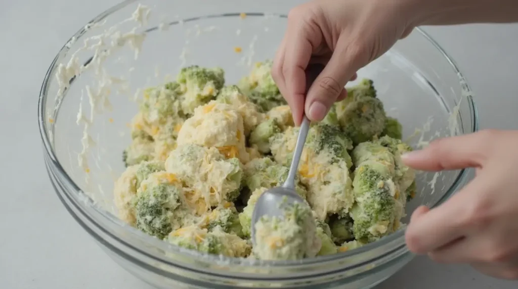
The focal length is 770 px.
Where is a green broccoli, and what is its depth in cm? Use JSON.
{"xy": [210, 241], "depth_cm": 49.9}
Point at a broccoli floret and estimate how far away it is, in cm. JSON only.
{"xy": [320, 167], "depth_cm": 56.1}
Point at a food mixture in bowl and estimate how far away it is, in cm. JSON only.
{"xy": [253, 157], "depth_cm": 59.7}
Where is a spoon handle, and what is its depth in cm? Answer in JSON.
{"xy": [304, 128], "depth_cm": 55.8}
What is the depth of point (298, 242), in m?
0.471
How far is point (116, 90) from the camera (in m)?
0.657
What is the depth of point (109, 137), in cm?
64.5
